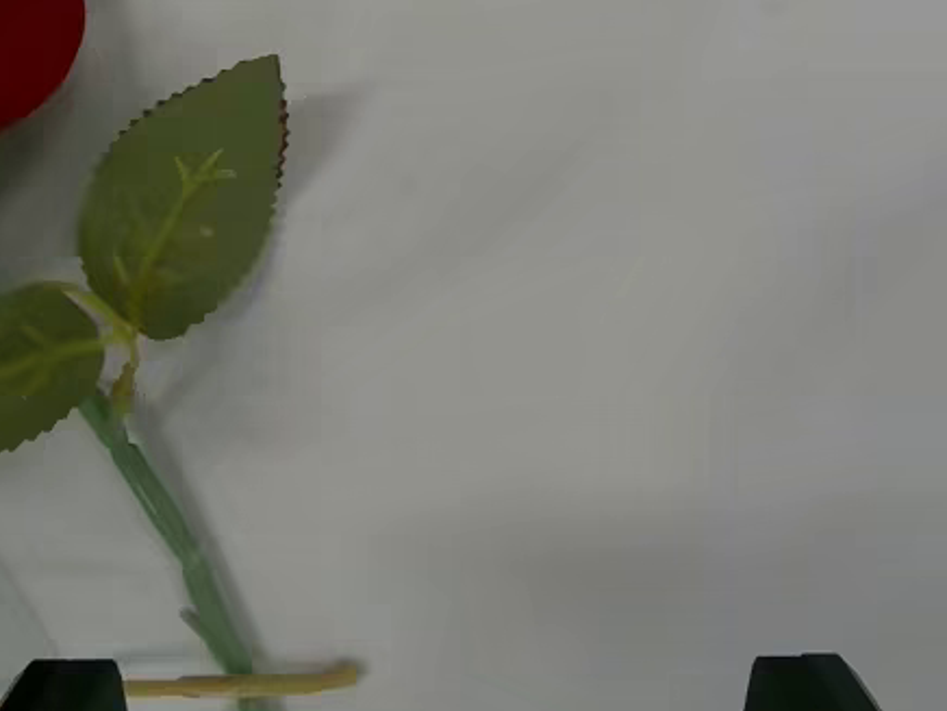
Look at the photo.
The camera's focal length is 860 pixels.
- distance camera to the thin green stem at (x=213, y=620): 18.3 centimetres.
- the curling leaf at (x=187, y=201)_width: 3.1 centimetres.
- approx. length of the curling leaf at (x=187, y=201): 4.8 centimetres.
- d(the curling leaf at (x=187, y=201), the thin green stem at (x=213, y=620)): 9.4 centimetres.
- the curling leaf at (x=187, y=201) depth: 15.0 centimetres.
